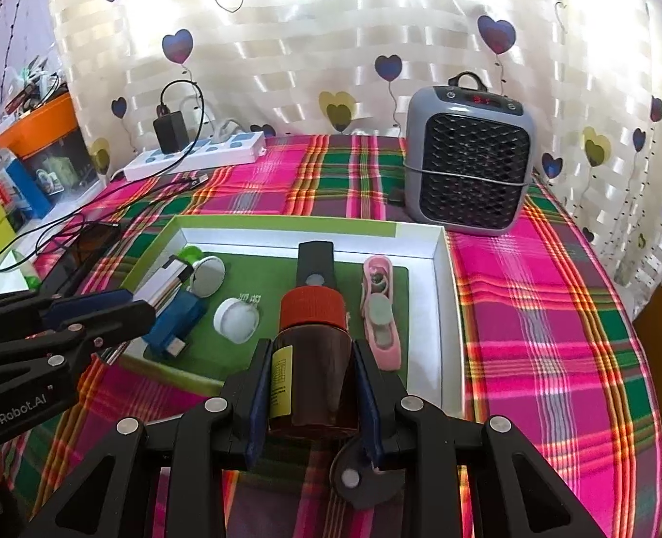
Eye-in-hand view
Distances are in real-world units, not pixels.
Euclidean distance the spot at pixel <192, 326> to the spot at pixel <425, 378> ... 167 millimeters
the spot at pixel <552, 149> camera range ... 364 millimeters
the spot at pixel <210, 29> depth (from camera) ... 332 millimeters
distance from the spot at pixel <167, 147> to the spot at pixel <79, 141> ... 210 millimeters
the spot at pixel <259, 38> range from camera ... 353 millimeters
